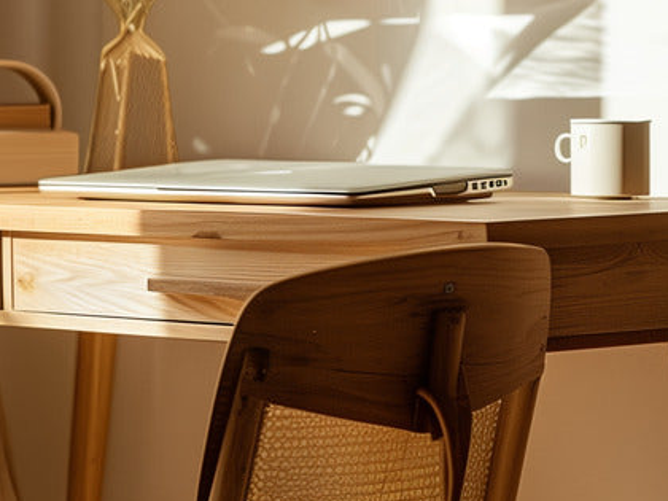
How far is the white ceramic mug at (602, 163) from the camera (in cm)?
206.2
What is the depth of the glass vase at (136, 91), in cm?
245.9
